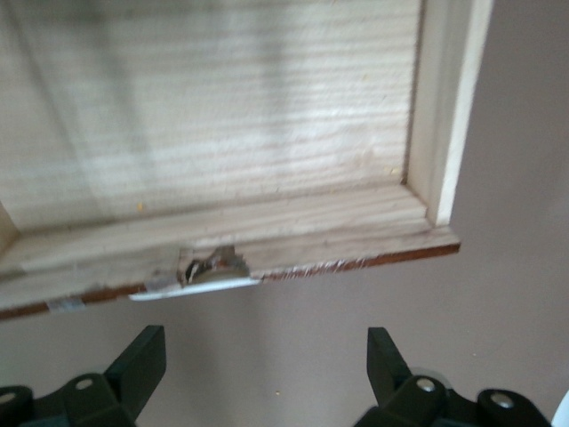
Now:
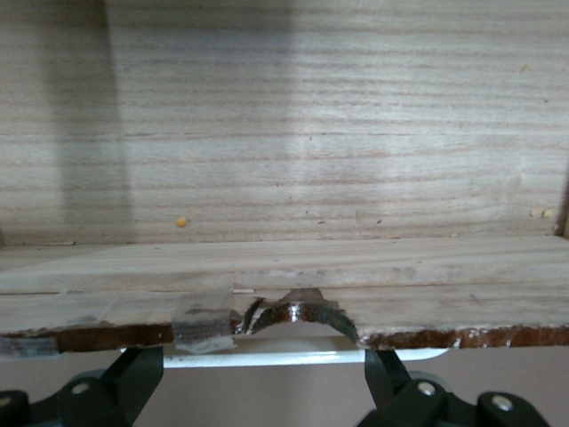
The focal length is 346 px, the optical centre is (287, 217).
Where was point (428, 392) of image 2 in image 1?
on the gripper
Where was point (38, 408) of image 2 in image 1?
on the gripper
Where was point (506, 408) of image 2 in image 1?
on the gripper
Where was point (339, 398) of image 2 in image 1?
[298, 290]
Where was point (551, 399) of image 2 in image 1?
[464, 268]
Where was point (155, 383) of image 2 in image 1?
on the gripper
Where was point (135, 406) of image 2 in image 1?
on the gripper
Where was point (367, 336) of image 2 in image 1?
moved
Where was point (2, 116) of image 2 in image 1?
out of view
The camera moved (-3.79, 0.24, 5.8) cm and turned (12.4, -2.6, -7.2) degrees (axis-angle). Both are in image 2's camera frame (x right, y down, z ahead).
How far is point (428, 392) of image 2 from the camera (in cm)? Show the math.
Match in image 1: it moves with the camera, so can't triangulate
Depth by eye ≈ 10.2 cm
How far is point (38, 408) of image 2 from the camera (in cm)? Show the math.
Match in image 1: it moves with the camera, so can't triangulate
Depth by eye ≈ 10.1 cm
